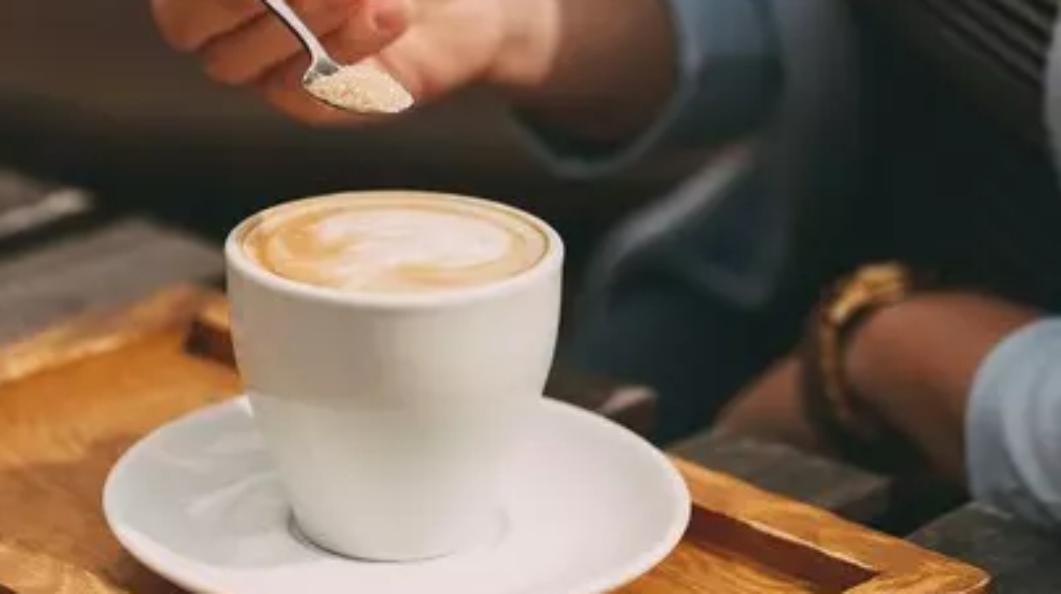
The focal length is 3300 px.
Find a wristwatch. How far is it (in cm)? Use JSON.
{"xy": [831, 362], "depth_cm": 106.3}
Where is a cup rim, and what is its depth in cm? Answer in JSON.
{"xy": [394, 299], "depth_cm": 82.7}
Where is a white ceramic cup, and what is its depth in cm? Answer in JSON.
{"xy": [394, 399], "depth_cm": 83.9}
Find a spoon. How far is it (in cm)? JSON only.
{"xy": [320, 64], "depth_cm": 93.6}
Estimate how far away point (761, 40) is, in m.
1.250
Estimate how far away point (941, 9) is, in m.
1.113
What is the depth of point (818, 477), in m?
0.980
